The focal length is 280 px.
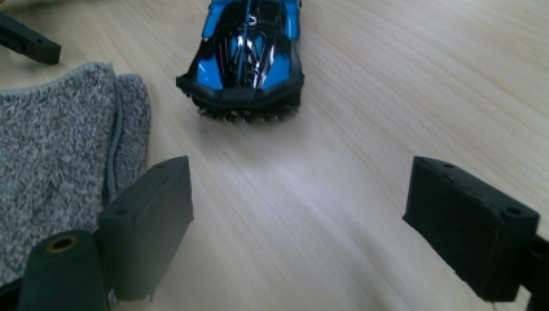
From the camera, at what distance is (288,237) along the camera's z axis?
13.5 centimetres

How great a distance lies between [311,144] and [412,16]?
14.3 cm

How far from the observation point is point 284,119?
17.2 cm

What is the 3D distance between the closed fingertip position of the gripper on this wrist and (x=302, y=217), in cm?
3.7

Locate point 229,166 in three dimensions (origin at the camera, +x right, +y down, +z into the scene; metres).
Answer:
(-0.025, 0.006, 0.158)

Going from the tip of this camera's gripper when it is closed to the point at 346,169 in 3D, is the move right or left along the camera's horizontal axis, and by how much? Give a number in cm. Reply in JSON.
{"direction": "right", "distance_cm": 3.0}

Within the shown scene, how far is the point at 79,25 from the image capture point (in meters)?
0.243

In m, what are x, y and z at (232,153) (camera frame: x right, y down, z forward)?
(-0.024, -0.001, 0.162)

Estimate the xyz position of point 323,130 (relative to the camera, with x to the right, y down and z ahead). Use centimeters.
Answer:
(2.9, -1.5, 16.6)

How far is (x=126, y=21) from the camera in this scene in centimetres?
24.0

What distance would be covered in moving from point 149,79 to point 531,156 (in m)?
0.238

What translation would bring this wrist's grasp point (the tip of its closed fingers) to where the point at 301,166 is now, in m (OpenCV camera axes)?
(0.006, 0.000, 0.042)

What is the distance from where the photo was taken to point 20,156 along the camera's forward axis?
15.0 cm

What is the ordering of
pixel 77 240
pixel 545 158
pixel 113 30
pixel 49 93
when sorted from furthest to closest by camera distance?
pixel 113 30
pixel 49 93
pixel 545 158
pixel 77 240

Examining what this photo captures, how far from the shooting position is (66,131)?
154 mm

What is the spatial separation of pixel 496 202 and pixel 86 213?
0.149 meters

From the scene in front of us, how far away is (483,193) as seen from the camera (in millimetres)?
68

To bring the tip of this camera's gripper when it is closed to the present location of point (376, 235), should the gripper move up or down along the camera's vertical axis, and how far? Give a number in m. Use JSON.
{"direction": "down", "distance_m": 0.031}

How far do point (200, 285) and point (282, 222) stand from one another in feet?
0.156

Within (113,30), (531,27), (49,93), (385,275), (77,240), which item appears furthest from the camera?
(113,30)

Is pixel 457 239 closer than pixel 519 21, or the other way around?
pixel 457 239

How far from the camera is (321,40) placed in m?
0.208

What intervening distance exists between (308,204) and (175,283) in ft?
0.239

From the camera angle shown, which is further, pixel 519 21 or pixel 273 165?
pixel 519 21

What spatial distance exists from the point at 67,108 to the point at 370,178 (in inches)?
6.91

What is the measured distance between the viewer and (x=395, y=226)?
0.134m

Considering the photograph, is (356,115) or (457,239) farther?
(356,115)
